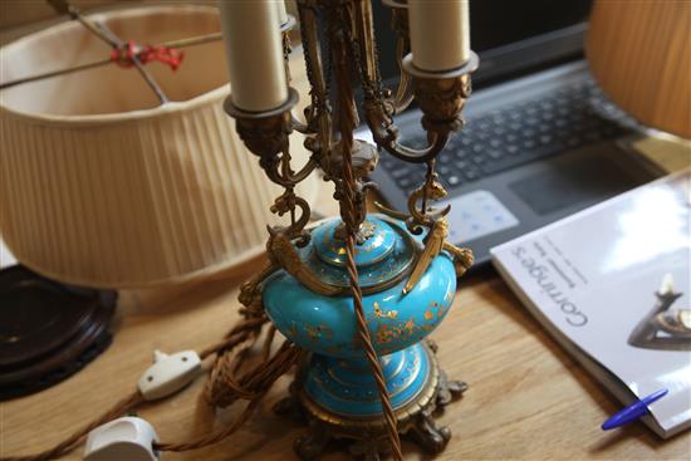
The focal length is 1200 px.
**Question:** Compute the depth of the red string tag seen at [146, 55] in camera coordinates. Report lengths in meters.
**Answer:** 1.104 meters.

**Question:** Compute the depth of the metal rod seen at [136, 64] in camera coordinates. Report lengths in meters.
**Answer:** 1.097 meters.

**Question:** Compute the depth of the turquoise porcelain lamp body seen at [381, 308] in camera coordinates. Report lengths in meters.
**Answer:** 0.905 meters.

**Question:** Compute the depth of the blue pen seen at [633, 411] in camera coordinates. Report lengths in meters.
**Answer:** 0.971 meters.

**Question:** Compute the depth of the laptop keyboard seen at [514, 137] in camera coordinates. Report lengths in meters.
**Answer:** 1.285 meters.

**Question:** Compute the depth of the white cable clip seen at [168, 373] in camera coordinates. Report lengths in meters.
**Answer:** 1.046 meters.

